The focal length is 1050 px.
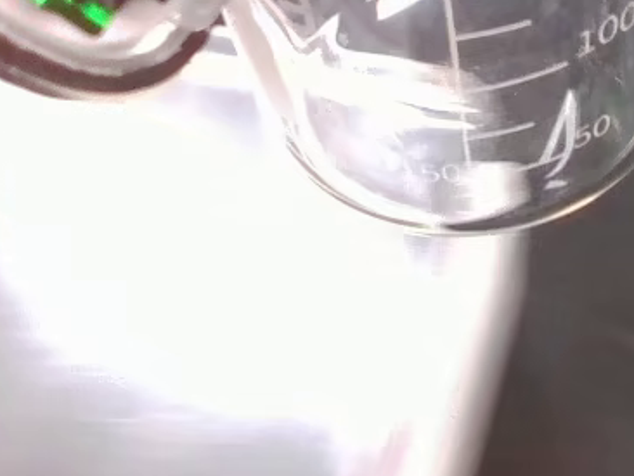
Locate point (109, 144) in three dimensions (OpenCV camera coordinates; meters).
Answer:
(-0.072, -0.032, 0.373)

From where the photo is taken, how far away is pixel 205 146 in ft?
1.215

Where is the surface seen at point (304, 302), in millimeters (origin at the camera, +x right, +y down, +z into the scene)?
(-4, 19, 319)

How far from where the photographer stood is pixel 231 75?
0.396m

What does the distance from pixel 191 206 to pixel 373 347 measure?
84 millimetres

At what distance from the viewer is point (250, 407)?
29.5 centimetres

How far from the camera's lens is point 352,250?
1.092 feet

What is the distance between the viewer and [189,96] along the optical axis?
0.389 metres

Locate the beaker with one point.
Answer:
(487,66)

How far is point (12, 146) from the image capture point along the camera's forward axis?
376 millimetres

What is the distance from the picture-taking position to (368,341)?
308mm

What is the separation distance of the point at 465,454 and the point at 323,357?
5.1 cm

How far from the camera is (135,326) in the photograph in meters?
0.317
